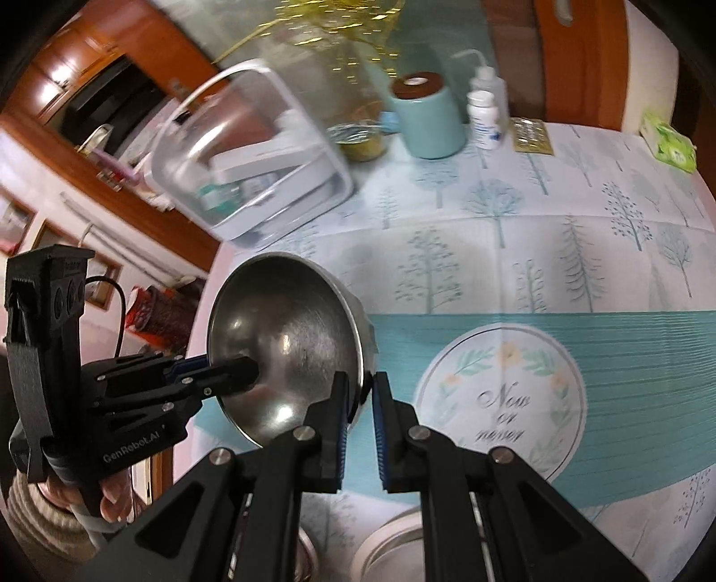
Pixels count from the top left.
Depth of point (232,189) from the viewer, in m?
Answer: That's 0.351 m.
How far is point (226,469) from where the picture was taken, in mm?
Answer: Its depth is about 61 mm.
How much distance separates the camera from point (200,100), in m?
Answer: Approximately 0.262 m.
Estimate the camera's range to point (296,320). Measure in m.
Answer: 0.165 m from the camera.
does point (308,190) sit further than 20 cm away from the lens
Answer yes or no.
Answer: Yes
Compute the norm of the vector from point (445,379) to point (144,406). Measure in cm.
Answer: Around 28.0 cm, point to point.
